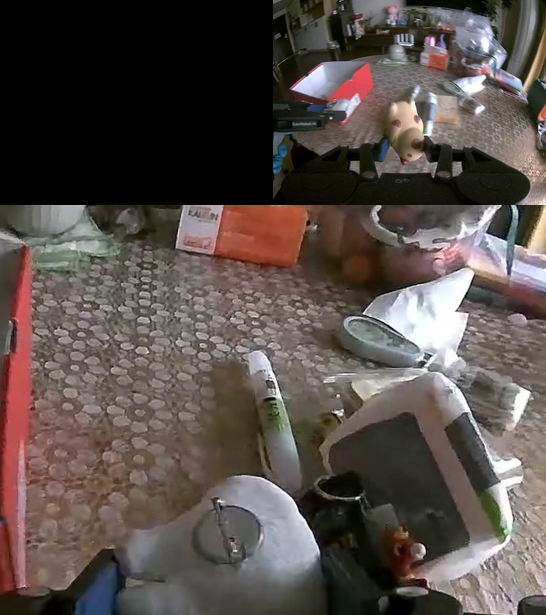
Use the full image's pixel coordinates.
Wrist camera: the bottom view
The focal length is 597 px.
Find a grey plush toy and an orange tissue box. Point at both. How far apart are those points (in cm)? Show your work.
Grey plush toy: at (229, 567), depth ≈ 14.2 cm
Orange tissue box: at (241, 222), depth ≈ 57.8 cm
Difference in the image plane ≈ 23.7 cm
Depth difference = 57.8 - 14.2 = 43.6 cm
Total distance = √(difference in the image plane² + depth difference²) = √(23.7² + 43.6²) = 49.6 cm
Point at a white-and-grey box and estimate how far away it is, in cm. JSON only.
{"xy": [428, 472], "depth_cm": 31.3}
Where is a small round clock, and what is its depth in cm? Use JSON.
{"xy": [376, 341], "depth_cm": 50.5}
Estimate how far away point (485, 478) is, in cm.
29.2
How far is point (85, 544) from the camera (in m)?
0.303
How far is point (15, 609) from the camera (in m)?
0.095
